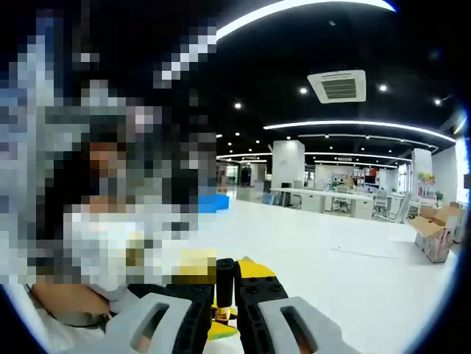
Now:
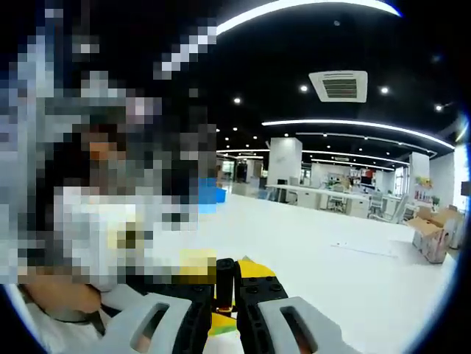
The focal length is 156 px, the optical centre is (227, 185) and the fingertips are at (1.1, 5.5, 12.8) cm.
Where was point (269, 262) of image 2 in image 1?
[269, 262]
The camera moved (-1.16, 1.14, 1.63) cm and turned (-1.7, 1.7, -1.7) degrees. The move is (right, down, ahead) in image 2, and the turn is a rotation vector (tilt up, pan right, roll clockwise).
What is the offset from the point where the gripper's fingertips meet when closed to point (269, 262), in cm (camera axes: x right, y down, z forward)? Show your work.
Same point in image 1: (269, 262)
Lens distortion: too large to triangulate
Depth by eye ≈ 32.8 cm
Right of the camera ≈ 10.1 cm
Down from the camera ≈ 18.3 cm
Offset = (right, down, depth) - fingertips = (10.1, 18.3, 32.8) - (1.1, 5.5, 12.8) = (9.0, 12.8, 20.0) cm
Is that point where the fingertips would close? no
